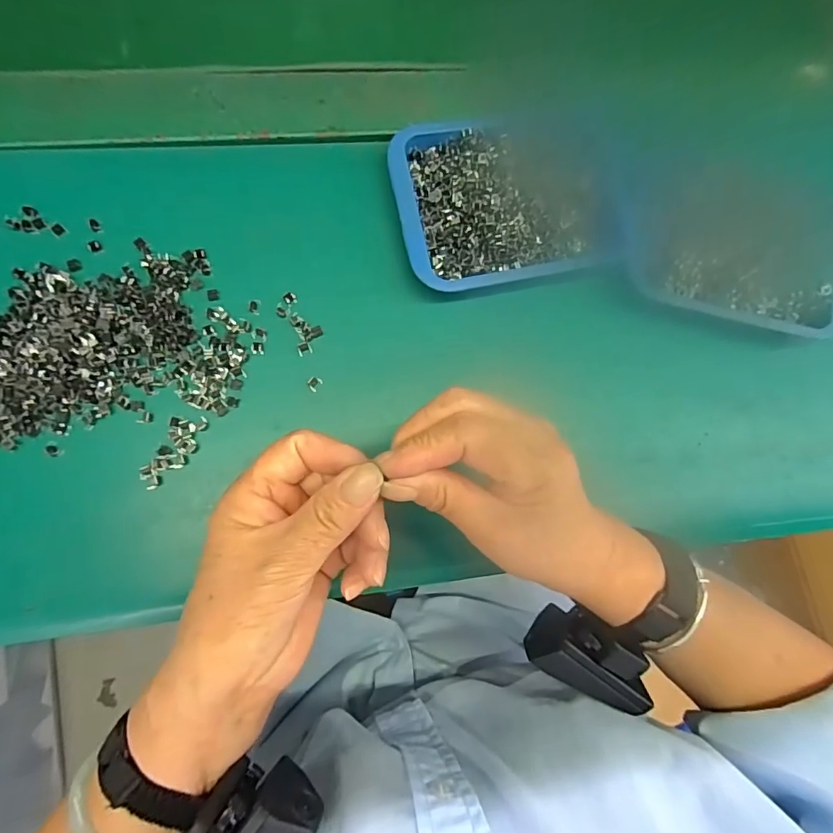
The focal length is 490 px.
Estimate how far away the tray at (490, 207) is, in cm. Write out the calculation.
Edge pixels: (395, 205), (617, 205)
Physical size ≈ 15.1 cm
Size in the image = 617 - 395 = 222 px
Distance from the camera = focal length × physical size / size in the image = 490 × 15.1 / 222 = 33.3 cm
